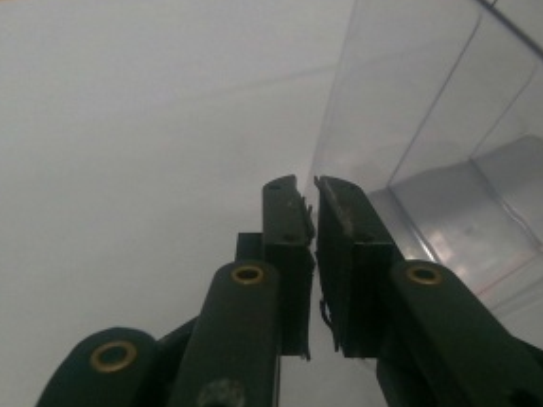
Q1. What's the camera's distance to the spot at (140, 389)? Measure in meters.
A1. 0.053 m

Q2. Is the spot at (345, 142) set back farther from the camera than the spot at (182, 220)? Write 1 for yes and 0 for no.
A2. 1

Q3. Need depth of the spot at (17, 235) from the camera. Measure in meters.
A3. 0.140 m

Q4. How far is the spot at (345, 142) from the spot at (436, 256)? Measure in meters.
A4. 0.062 m

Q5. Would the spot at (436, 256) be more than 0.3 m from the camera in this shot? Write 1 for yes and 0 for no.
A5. 0

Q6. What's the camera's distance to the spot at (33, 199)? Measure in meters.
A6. 0.148 m

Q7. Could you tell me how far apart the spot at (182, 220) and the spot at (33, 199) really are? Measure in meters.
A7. 0.055 m

